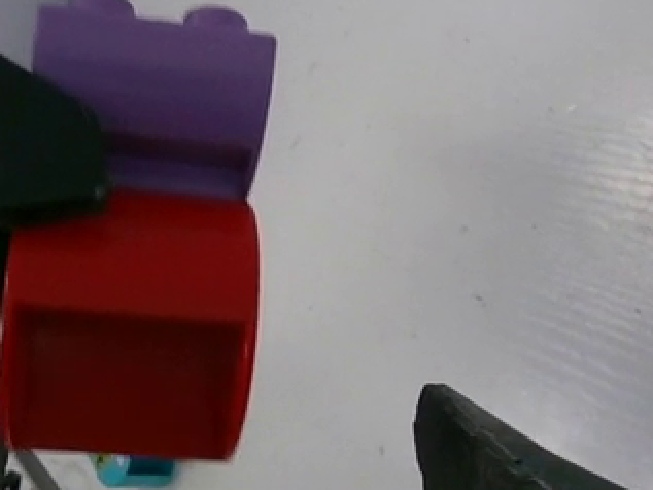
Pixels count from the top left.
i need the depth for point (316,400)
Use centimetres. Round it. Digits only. 38
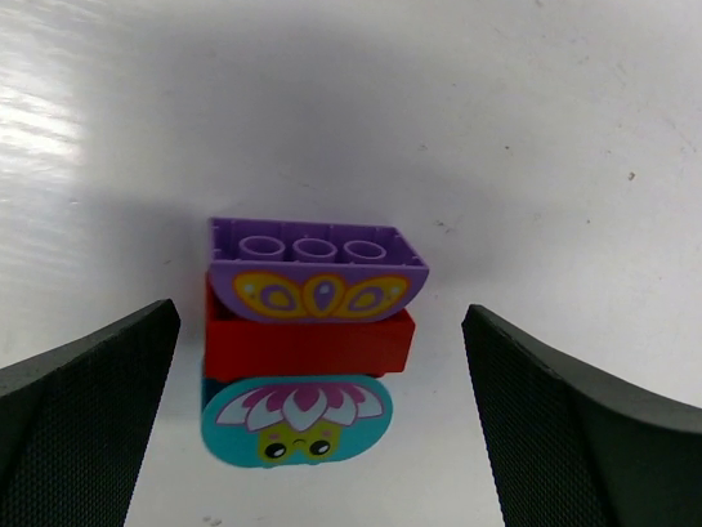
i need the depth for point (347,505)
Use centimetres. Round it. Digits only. 24
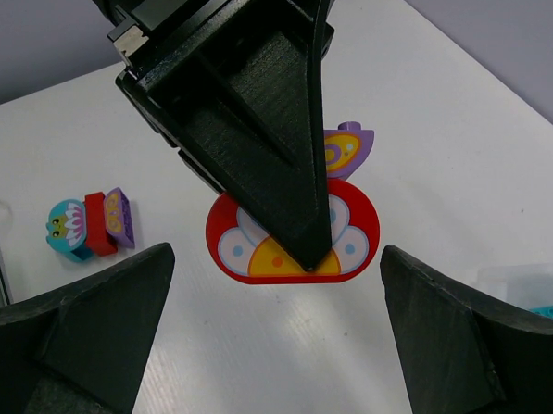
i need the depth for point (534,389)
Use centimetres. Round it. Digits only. 6
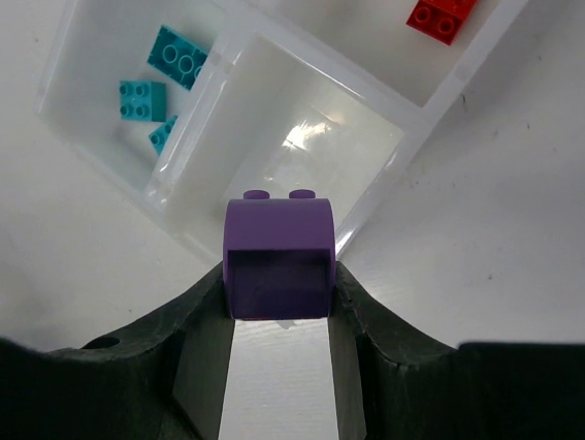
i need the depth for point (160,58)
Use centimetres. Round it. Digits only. 31
